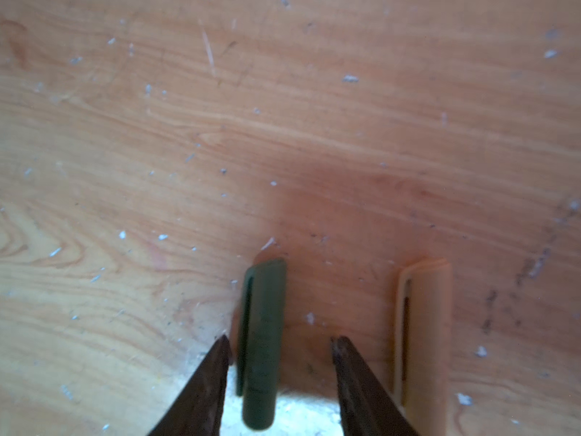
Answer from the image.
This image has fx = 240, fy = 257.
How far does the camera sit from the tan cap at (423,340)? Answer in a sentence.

Measured from the camera, the tan cap at (423,340) is 9.1 cm away.

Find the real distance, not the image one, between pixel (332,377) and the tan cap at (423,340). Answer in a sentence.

Going straight from pixel (332,377) to the tan cap at (423,340) covers 3.7 cm.

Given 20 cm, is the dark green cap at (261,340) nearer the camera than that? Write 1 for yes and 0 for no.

1

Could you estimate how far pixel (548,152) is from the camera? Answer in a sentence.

From the lens, pixel (548,152) is about 9.5 cm away.

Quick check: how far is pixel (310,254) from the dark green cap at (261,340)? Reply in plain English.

Straight-line distance, pixel (310,254) to the dark green cap at (261,340): 3.5 cm.

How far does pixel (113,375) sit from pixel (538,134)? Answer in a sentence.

The straight-line distance between pixel (538,134) and pixel (113,375) is 19.7 cm.

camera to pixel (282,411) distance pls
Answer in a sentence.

Looking through the camera, pixel (282,411) is about 10.2 cm away.

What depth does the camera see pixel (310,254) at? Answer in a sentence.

Relative to the camera, pixel (310,254) sits at a depth of 10.0 cm.

